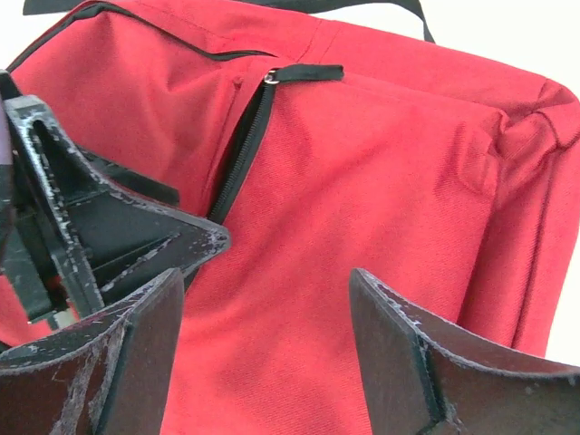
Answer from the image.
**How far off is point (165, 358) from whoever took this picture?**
11.8 centimeters

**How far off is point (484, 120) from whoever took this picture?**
23.8 centimeters

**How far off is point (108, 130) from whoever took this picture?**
28.6 centimeters

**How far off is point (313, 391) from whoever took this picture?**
21.1 centimeters

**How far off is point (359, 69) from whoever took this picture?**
28.5 centimeters

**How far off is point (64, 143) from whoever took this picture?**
13.4 centimeters

